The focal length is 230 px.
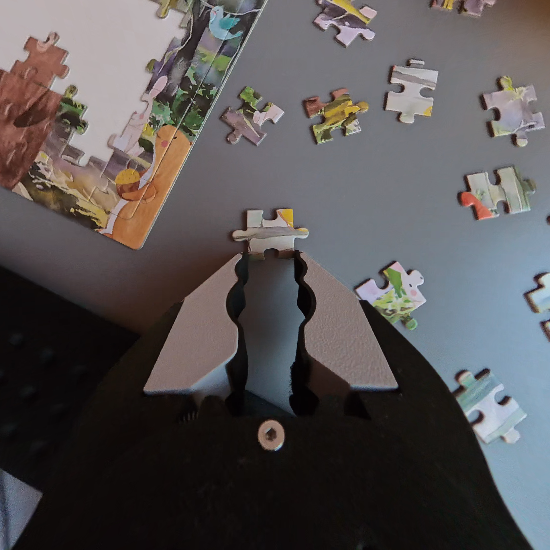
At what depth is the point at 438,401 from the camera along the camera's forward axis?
0.06 m

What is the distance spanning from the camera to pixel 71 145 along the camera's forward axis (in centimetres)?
16.7

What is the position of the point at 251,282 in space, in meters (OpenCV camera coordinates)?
(-0.015, 0.005, 0.155)

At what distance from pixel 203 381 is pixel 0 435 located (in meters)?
0.16

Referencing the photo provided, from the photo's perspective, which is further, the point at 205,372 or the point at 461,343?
the point at 461,343

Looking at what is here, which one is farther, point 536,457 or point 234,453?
point 536,457

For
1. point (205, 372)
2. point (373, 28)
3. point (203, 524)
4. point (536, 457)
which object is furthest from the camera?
point (373, 28)

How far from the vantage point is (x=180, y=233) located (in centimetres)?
15.9

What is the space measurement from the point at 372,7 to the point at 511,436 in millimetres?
302

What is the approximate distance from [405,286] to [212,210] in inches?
5.47

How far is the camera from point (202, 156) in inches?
6.44

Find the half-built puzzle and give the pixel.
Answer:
[166, 139]

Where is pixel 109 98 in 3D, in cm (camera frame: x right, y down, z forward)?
(-12.2, -13.0, 17.0)

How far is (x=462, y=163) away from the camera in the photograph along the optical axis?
0.16m

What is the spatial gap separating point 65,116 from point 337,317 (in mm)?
234

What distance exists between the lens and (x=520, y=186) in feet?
0.50

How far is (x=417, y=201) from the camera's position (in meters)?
0.15

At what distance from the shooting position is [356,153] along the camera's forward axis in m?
0.16
